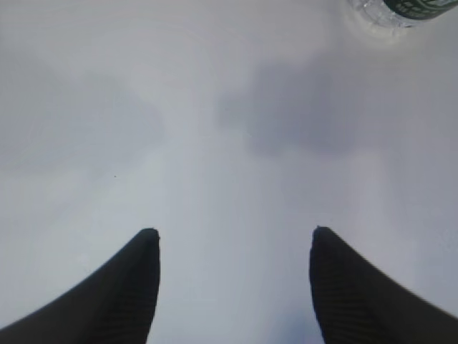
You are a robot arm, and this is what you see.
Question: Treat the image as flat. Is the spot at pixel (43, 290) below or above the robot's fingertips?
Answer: The spot at pixel (43, 290) appears below the robot's fingertips in the image.

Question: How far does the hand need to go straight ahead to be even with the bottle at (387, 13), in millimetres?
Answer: The fingertips would draw even with the bottle at (387, 13) after a forward move of 150 mm.

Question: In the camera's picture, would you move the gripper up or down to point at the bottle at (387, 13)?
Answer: For the fingers to point right at the bottle at (387, 13), the wrist-cam view says move up.

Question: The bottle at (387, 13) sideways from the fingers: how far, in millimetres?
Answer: The off-center distance of the bottle at (387, 13) from the gripper centerline is 100 mm to the right.

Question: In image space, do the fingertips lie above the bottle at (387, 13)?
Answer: No.

